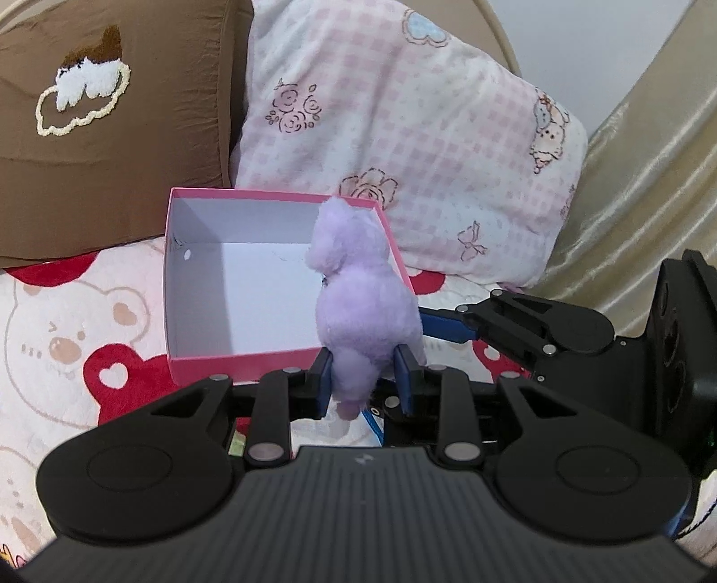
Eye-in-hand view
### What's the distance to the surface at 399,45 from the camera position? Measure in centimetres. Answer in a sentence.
The surface at 399,45 lies at roughly 34.8 centimetres from the camera.

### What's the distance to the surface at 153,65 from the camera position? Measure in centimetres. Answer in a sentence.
The surface at 153,65 lies at roughly 26.5 centimetres from the camera.

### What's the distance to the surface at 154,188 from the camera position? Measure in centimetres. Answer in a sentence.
The surface at 154,188 lies at roughly 35.0 centimetres from the camera.

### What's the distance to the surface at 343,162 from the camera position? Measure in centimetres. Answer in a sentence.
The surface at 343,162 lies at roughly 44.3 centimetres from the camera.

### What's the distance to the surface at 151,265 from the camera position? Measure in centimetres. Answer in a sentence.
The surface at 151,265 lies at roughly 38.3 centimetres from the camera.

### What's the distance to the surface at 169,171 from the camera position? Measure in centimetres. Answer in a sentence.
The surface at 169,171 lies at roughly 34.8 centimetres from the camera.

